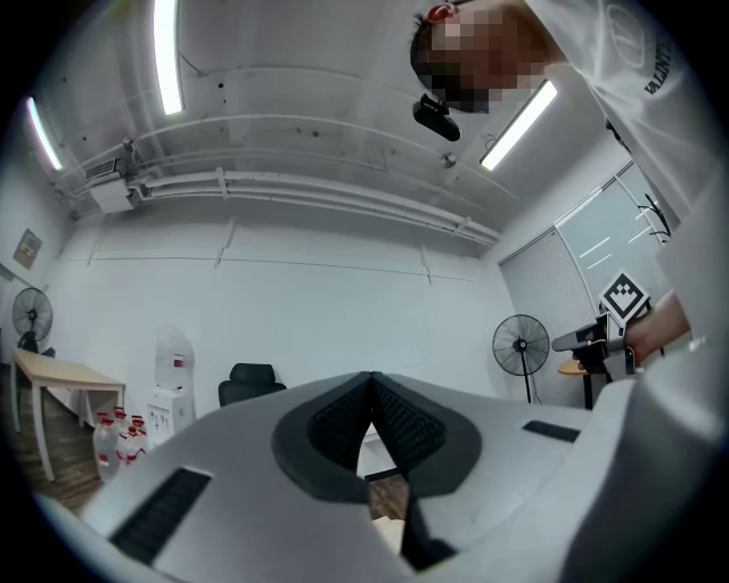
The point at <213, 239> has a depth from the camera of 1492mm.
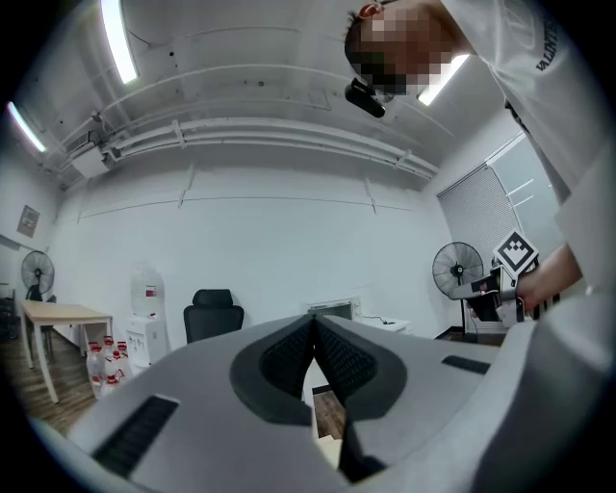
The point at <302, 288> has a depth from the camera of 1384mm.
